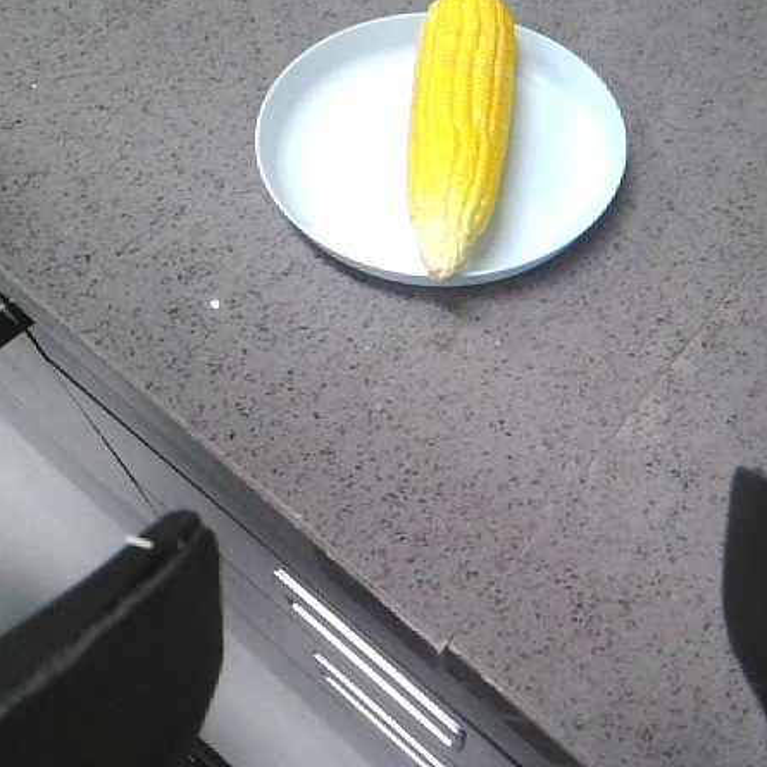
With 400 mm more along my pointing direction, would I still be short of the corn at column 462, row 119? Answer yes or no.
No.

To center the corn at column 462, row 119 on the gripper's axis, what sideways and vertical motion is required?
5 mm to the left, then 26 mm up.

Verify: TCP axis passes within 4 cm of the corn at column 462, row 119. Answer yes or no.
Yes.

